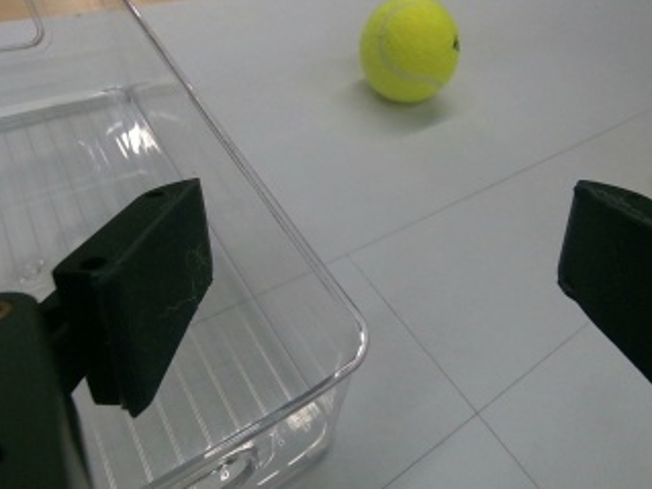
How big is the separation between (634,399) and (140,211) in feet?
0.669

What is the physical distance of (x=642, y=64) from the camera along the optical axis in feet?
1.269

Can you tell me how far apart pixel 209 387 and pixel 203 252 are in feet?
0.294

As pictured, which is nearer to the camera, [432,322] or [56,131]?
[432,322]

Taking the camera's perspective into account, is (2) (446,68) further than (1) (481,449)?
Yes

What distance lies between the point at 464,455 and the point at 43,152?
0.836ft

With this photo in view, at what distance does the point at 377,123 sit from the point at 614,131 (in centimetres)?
17.9

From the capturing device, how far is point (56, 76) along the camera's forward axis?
11.71 inches

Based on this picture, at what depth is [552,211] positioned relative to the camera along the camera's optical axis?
249mm

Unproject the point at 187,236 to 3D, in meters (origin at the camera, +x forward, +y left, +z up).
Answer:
(0.093, 0.028, 0.002)

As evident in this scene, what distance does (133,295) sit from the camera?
74 millimetres

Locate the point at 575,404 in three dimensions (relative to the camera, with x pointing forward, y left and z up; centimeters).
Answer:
(17.6, -10.4, -6.6)

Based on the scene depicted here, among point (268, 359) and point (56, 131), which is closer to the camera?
point (268, 359)

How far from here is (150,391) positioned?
0.256 feet

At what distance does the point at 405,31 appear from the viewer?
0.262m

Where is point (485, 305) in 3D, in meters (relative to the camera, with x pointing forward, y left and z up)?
(0.204, -0.075, -0.029)

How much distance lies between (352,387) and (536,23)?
0.416m

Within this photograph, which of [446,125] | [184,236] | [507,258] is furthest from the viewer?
[446,125]

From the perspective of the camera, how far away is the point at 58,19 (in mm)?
349

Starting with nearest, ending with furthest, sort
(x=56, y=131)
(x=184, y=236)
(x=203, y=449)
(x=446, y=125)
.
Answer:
(x=184, y=236), (x=203, y=449), (x=56, y=131), (x=446, y=125)

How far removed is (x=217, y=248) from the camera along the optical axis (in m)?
0.213

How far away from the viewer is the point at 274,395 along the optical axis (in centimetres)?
17.1

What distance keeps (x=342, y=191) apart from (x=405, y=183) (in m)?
0.038
